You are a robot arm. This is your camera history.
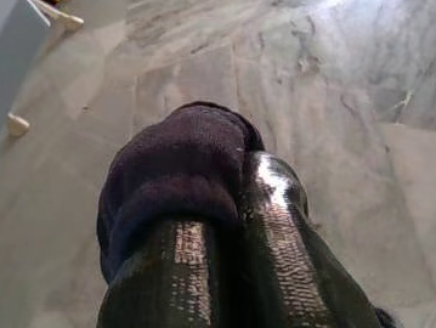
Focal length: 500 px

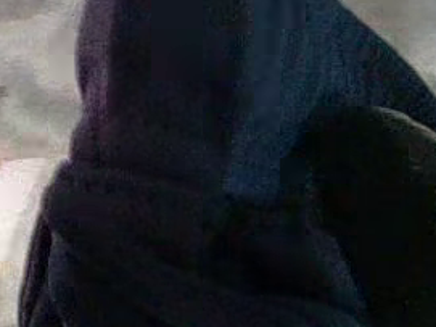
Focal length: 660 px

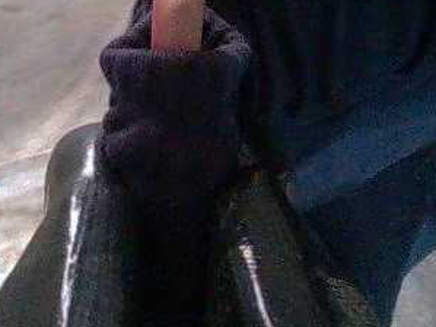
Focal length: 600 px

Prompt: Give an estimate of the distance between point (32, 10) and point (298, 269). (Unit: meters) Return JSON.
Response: {"estimate_m": 0.71}

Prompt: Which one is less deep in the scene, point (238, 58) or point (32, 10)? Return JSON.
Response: {"estimate": "point (238, 58)"}

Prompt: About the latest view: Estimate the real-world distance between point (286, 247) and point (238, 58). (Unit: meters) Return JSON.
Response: {"estimate_m": 0.02}

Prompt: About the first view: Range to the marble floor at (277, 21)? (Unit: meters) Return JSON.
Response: {"estimate_m": 1.44}

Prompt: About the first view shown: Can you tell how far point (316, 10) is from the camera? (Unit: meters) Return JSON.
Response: {"estimate_m": 1.42}

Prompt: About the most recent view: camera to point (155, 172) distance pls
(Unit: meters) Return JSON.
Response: {"estimate_m": 0.07}

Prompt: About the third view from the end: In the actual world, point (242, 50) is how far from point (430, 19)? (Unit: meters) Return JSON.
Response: {"estimate_m": 0.50}

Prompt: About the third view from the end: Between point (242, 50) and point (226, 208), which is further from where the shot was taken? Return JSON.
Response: {"estimate": "point (242, 50)"}

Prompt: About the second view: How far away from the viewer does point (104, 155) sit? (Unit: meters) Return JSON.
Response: {"estimate_m": 0.09}

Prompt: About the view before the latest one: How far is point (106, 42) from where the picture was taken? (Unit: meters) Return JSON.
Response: {"estimate_m": 0.09}

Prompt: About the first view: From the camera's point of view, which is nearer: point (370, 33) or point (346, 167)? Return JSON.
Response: {"estimate": "point (346, 167)"}

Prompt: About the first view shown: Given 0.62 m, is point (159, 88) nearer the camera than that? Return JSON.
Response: {"estimate": false}

